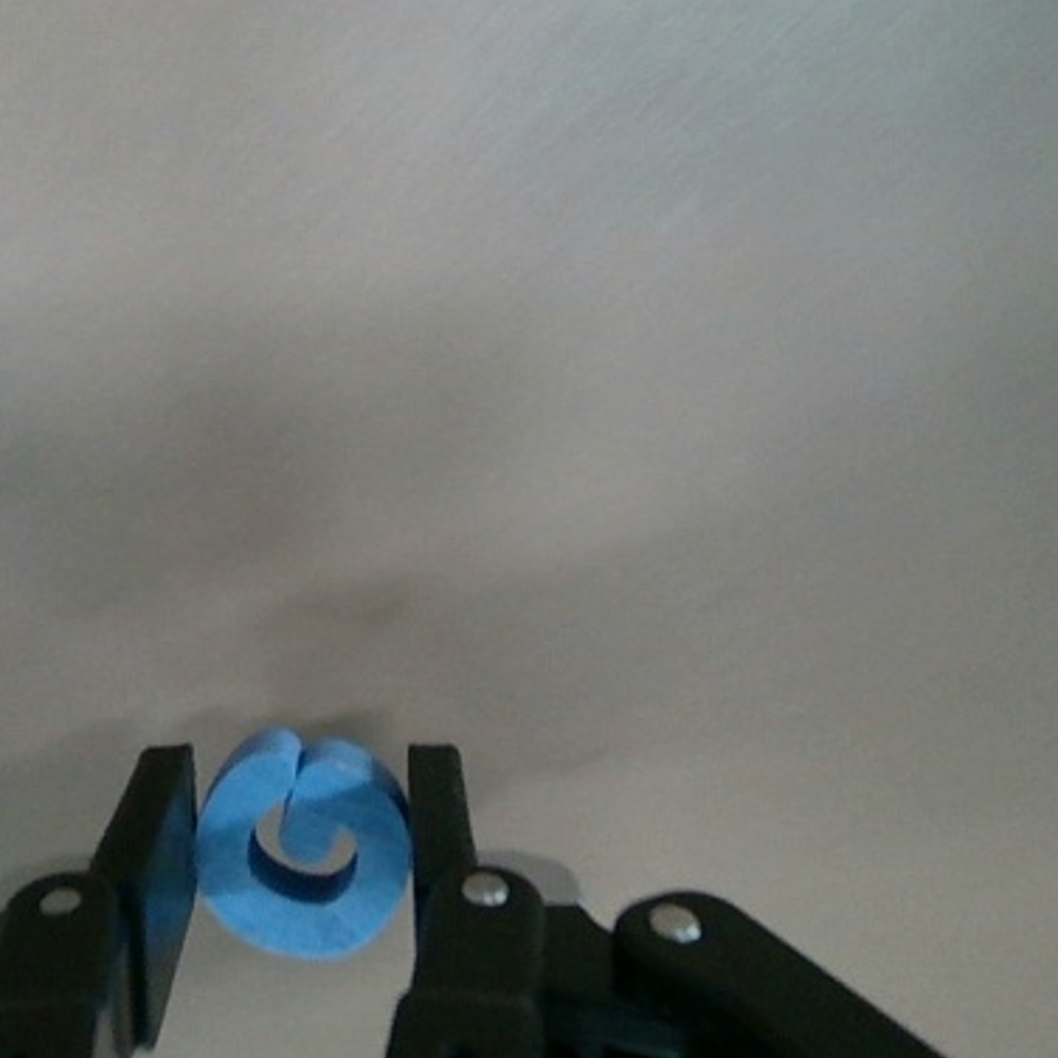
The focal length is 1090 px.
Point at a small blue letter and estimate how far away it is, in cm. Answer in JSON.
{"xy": [299, 848], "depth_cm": 14.7}
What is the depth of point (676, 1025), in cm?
10.0
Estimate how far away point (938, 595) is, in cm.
18.0
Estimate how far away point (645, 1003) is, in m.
0.103
